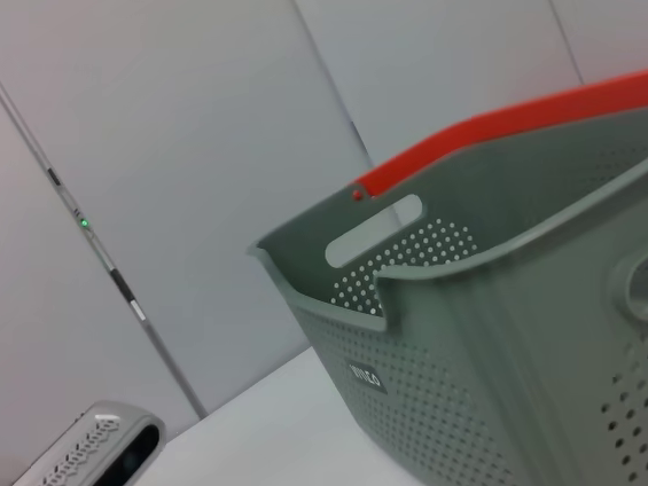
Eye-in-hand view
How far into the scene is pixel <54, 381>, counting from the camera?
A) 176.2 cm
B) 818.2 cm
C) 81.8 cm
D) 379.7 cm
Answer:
C
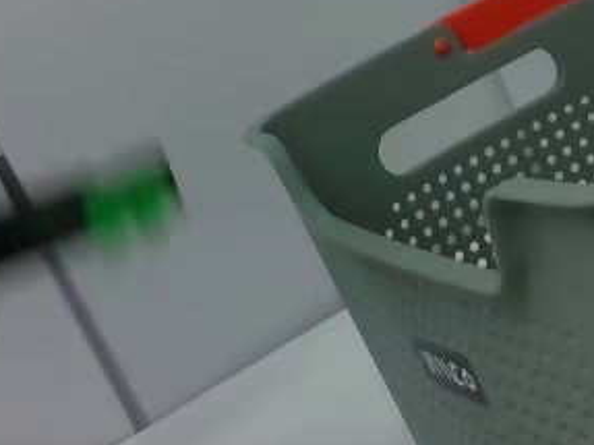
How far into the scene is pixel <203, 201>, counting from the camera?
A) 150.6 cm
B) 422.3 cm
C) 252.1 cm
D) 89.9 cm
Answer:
D
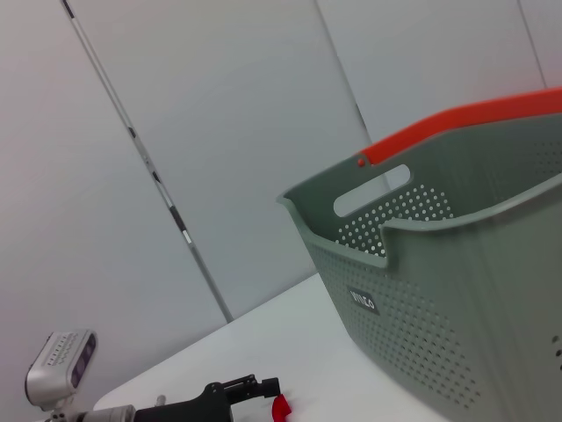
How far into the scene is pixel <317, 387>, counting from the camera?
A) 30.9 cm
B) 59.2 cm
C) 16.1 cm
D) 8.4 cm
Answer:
B
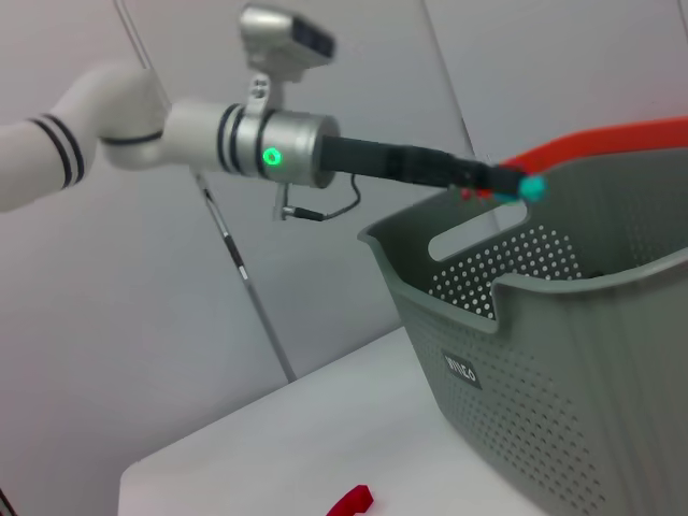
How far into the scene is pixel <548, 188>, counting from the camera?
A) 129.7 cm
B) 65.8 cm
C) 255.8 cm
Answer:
B
